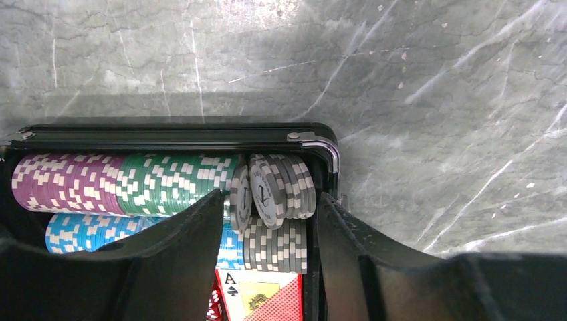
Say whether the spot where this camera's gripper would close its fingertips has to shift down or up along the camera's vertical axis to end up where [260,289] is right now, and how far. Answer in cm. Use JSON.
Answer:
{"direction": "down", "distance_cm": 8.1}

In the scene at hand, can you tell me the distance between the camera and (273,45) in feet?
0.52

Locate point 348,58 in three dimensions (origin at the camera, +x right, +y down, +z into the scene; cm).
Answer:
(3.5, -5.6, 15.6)

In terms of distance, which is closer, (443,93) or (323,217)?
(323,217)

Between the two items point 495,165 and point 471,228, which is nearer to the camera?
point 495,165

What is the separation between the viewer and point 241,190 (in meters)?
0.16

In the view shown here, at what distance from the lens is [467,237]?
21.0cm

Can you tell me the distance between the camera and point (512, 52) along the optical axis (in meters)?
0.15

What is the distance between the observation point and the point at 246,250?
0.18 meters

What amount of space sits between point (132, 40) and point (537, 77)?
0.22 m

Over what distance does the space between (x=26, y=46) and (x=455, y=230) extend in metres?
0.31

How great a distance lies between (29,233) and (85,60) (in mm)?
123

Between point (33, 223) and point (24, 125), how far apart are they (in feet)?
0.23

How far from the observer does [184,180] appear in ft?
0.51

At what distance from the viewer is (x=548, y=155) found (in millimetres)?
172

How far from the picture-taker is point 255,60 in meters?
0.16

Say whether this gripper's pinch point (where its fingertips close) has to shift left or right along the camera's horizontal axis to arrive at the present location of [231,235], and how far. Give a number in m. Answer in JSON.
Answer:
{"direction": "left", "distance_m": 0.025}

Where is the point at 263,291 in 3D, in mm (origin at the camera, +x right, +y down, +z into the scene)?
(-15, 100, 224)

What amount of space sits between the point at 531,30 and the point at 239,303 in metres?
0.26

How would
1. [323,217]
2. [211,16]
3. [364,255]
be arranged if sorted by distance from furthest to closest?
1. [211,16]
2. [323,217]
3. [364,255]

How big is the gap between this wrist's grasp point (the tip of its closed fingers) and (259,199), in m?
0.01

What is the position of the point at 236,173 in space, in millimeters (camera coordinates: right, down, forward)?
(-25, 6, 155)

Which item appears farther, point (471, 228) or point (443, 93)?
point (471, 228)

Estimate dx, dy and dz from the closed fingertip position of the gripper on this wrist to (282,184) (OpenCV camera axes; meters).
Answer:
(0.006, -0.006, 0.005)

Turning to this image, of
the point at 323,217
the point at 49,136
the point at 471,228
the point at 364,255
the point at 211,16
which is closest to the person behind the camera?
the point at 364,255

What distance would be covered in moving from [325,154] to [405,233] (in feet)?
0.36

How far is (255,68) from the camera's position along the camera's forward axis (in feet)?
0.54
